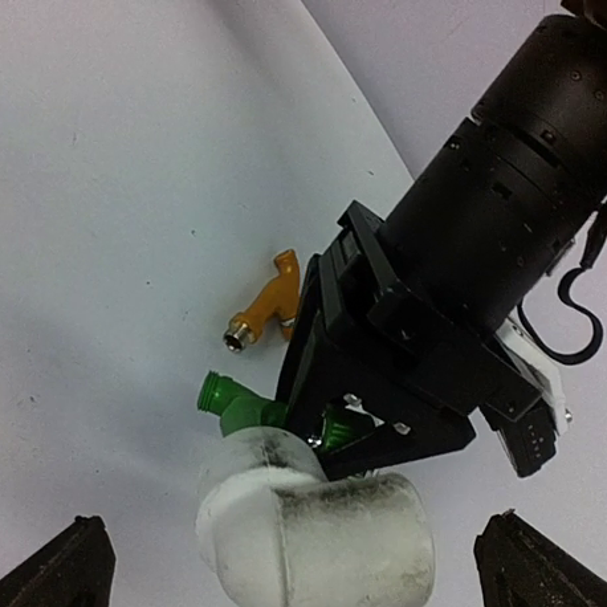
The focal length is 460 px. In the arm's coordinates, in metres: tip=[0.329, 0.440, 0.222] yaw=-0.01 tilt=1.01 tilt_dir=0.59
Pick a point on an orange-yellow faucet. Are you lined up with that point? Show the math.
Orange-yellow faucet: at (276, 301)
Going straight down, the gripper lands at: (1, 416)
Offset right in the picture ~ 0.221 m
Offset up in the picture ~ 0.076 m
Picture right, in the arm's axes = (cos(yaw), sin(yaw)) = (cos(-0.01), sin(-0.01)) = (1.000, -0.010)
Picture up, in the arm's axes = (-sin(yaw), cos(yaw)) = (0.010, 1.000)
Move = offset right * picture right + offset up * picture up = 0.221 * (1.000, -0.010) + 0.076 * (0.010, 1.000) = (0.222, 0.074) m
New position = tip + move = (0.329, 0.440) + (0.222, 0.074) = (0.551, 0.514) m
Length of the move = sqrt(0.222**2 + 0.074**2) = 0.234 m
Lined up (within 0.02 m)? 0.234 >= 0.02, so no
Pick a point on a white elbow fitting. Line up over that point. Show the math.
White elbow fitting: at (265, 510)
Going straight down, the gripper lands at: (1, 416)
Offset right in the picture ~ 0.000 m
Offset up in the picture ~ 0.006 m, ignoring height (the point only appears below the landing spot because of the viewpoint)
Picture right, in the arm's axes = (cos(yaw), sin(yaw)) = (cos(-0.01), sin(-0.01)) = (1.000, -0.010)
Picture up, in the arm's axes = (-sin(yaw), cos(yaw)) = (0.010, 1.000)
Move = offset right * picture right + offset up * picture up = 0.000 * (1.000, -0.010) + 0.006 * (0.010, 1.000) = (0.000, 0.006) m
New position = tip + move = (0.329, 0.440) + (0.000, 0.006) = (0.329, 0.446) m
Length of the move = sqrt(0.000**2 + 0.006**2) = 0.006 m
Lined up to begin with (within 0.02 m)? 0.006 < 0.02, so yes
